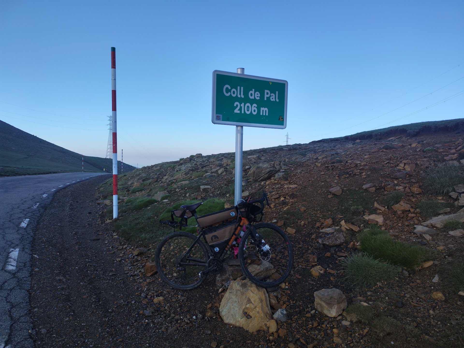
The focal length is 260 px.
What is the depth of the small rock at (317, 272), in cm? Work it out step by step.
Edge pixels: (312, 275), (322, 267)
True span: about 19.3 cm
Apparent span = sqrt((322 - 312)^2 + (275 - 267)^2) = 13 px
Distance = focal length * true span / apparent span = 260 * 19.3 / 13 = 386.0 cm
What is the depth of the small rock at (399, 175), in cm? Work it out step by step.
Edge pixels: (391, 176), (406, 177)
True span: about 35.7 cm
Apparent span = sqrt((406 - 391)^2 + (177 - 176)^2) = 15 px
Distance = focal length * true span / apparent span = 260 * 35.7 / 15 = 618.8 cm
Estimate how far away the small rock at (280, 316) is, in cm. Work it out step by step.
Edge pixels: (272, 315), (287, 315)
True span: about 18.3 cm
Apparent span = 287 - 272 = 15 px
Distance = focal length * true span / apparent span = 260 * 18.3 / 15 = 317.2 cm
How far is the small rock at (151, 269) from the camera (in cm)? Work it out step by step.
Edge pixels: (149, 262), (149, 276)
True span: about 25.0 cm
Apparent span = 276 - 262 = 14 px
Distance = focal length * true span / apparent span = 260 * 25.0 / 14 = 464.3 cm
